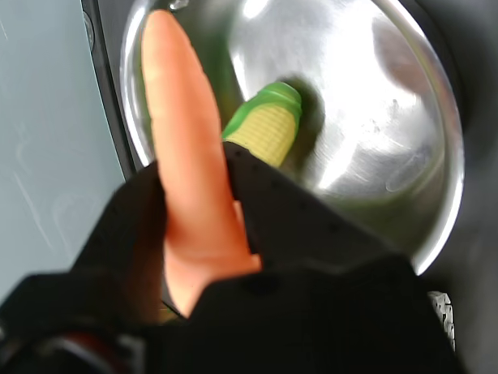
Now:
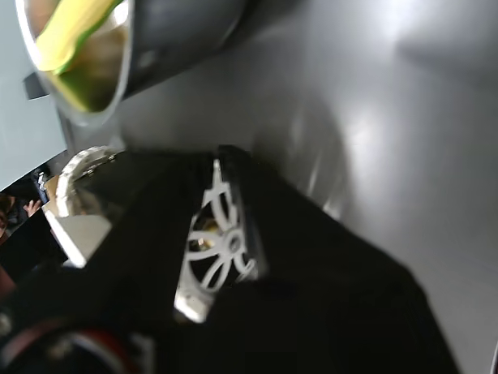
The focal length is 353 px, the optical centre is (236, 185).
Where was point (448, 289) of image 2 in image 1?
out of view
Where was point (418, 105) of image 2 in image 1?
out of view
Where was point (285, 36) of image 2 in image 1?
[472, 184]
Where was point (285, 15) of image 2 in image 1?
[473, 166]
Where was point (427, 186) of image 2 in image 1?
out of view
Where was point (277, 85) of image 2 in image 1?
[459, 225]
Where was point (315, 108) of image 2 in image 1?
[489, 240]
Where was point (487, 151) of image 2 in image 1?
out of view
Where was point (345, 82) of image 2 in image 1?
out of view
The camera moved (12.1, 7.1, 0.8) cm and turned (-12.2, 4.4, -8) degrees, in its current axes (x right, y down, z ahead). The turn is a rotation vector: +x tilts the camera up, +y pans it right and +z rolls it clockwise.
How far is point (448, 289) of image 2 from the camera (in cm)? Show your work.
Match in image 1: out of view, so can't triangulate
Depth ≈ 20.0 cm
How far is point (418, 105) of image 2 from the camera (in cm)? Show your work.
Match in image 1: out of view, so can't triangulate
Depth ≈ 16.4 cm
